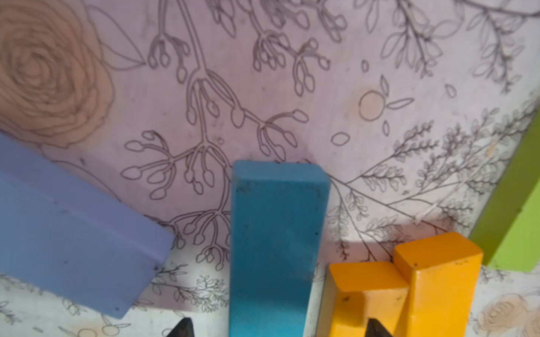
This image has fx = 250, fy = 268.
Question: Is it more than 0.11 meters from the camera to the teal block at (273, 257)? (yes/no)
Answer: no

Question: Taking depth into account, what's the distance between the teal block at (273, 257) and pixel (6, 91), in m? Leave out the unit.
Answer: 0.08

Question: Pixel (335, 109) closer than 0.04 meters to the lens? (yes/no)
Answer: no

